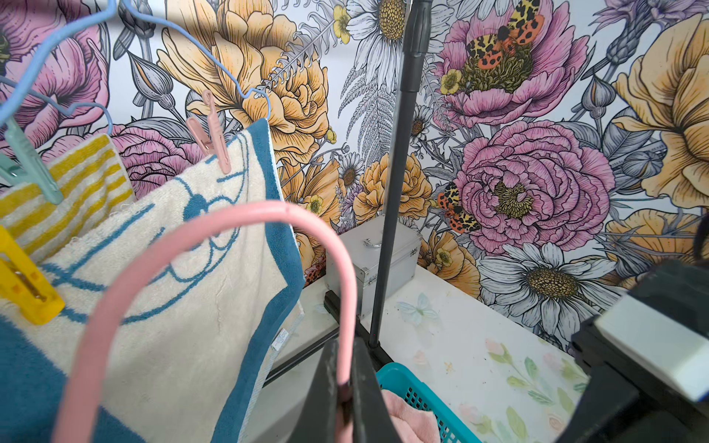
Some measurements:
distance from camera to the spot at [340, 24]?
565 millimetres
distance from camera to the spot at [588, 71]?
496 millimetres
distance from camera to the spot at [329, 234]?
69 millimetres
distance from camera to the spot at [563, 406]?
524 millimetres
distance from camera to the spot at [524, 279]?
698 millimetres
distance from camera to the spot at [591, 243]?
571 millimetres
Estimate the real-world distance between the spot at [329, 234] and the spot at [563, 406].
748 millimetres
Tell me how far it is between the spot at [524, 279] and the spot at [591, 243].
178 millimetres
